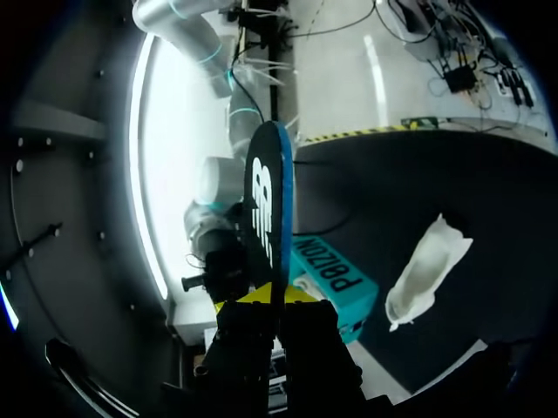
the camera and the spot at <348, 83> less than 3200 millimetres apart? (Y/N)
Y
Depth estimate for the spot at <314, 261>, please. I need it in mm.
599
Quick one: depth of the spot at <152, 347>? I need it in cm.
199.6
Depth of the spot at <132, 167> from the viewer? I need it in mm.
2011
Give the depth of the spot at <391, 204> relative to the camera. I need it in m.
0.394
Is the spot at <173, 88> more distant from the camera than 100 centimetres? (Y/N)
Y
